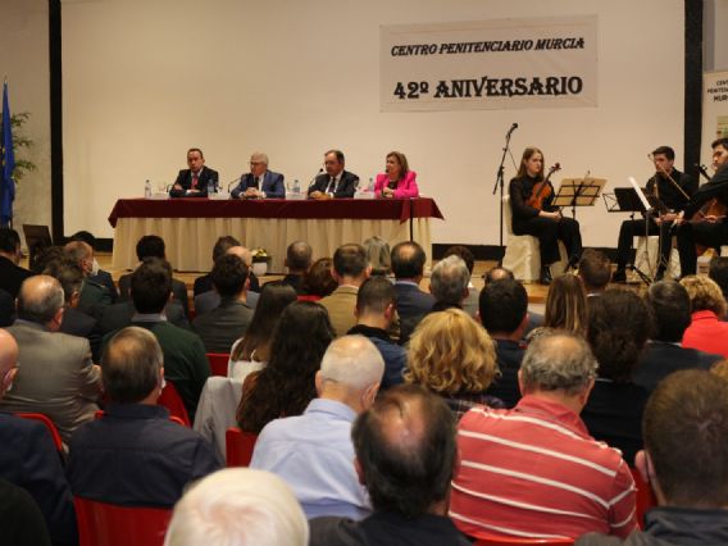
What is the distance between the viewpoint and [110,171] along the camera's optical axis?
14323mm

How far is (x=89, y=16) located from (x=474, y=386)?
41.0ft

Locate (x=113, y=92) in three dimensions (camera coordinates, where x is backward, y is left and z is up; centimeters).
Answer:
(-1425, 352, 253)

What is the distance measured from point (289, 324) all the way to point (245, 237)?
23.5 feet

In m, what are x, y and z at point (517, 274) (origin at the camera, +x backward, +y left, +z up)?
(-9.82, -1.47, -0.02)

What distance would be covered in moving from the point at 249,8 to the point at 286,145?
1878mm

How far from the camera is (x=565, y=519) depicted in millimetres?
2404

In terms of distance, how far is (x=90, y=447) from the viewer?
8.91 feet

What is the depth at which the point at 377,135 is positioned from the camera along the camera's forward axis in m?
12.9

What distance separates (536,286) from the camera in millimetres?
9377

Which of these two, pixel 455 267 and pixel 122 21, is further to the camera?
pixel 122 21

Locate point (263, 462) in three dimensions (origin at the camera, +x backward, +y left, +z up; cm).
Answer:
(-254, 25, -47)

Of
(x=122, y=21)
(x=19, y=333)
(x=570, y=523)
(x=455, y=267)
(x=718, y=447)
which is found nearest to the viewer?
(x=718, y=447)

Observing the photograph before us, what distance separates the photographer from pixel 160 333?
4.05 meters

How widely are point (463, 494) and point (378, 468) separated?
730mm

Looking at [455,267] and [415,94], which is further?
[415,94]

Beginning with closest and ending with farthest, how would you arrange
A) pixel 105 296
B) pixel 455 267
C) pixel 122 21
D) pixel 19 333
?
pixel 19 333, pixel 455 267, pixel 105 296, pixel 122 21

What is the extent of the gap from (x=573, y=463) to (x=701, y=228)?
6.40 metres

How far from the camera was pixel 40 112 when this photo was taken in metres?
14.6

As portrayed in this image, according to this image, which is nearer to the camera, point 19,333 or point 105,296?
point 19,333

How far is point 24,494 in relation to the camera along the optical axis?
2.03 m

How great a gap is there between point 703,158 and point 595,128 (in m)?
1.24

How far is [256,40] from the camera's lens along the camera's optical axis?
526 inches
